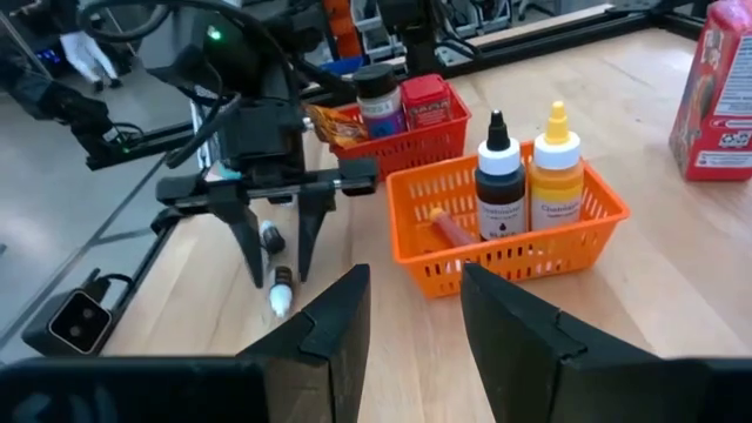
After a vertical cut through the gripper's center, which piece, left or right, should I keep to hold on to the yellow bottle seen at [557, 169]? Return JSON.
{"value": "right"}
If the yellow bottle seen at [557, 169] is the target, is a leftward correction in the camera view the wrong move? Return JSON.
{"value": "yes"}
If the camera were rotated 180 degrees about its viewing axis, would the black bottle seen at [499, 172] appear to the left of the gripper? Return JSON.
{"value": "yes"}
